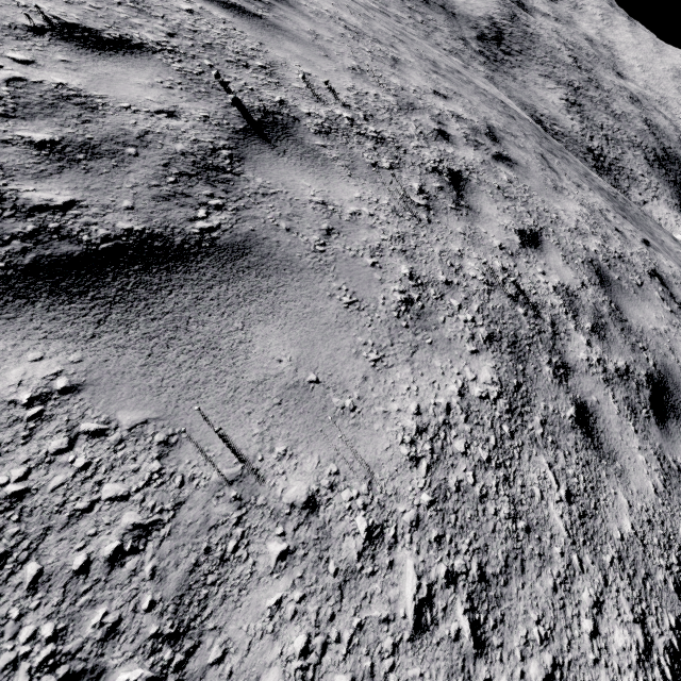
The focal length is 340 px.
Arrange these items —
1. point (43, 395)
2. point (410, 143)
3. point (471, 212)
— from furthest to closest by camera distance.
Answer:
point (410, 143)
point (471, 212)
point (43, 395)

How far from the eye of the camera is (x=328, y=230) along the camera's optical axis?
7.23 feet

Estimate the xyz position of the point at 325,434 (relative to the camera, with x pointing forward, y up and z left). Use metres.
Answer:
(1.41, -0.39, 0.06)

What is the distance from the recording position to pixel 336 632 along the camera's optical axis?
1061mm

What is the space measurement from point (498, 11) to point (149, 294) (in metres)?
103

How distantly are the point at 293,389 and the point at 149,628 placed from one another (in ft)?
2.76

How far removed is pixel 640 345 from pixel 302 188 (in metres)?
3.63

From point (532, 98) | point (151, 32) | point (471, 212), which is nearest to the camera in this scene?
point (151, 32)

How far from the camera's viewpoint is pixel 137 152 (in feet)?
6.00

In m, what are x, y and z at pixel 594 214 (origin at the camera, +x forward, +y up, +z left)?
(6.23, 2.31, -4.64)

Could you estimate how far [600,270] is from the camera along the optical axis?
4238 millimetres

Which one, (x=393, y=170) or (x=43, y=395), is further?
(x=393, y=170)

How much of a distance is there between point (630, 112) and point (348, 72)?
107600mm

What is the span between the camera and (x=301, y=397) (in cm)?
146

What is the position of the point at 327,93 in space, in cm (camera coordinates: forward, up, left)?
(349, 254, 14)

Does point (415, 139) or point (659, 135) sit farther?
point (659, 135)

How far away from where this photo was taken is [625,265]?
4875mm

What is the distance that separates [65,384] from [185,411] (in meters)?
0.37

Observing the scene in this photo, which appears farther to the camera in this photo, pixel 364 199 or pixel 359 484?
pixel 364 199

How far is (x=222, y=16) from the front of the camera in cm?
345

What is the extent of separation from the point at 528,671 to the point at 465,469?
0.71 m

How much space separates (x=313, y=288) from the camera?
1854mm

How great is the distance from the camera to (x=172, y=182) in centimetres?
182
